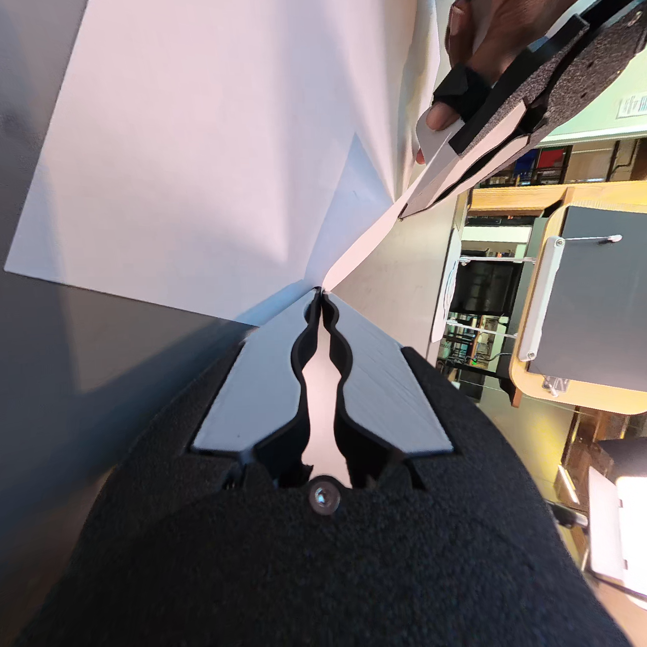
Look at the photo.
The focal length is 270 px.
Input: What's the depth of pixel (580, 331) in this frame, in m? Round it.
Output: 0.46 meters
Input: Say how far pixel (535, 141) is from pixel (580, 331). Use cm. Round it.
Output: 39 centimeters
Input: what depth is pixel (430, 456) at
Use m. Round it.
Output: 0.06 meters
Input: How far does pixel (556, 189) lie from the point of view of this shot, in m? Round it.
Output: 2.06 meters
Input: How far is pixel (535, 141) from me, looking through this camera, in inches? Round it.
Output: 8 inches
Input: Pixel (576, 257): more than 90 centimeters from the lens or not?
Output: No
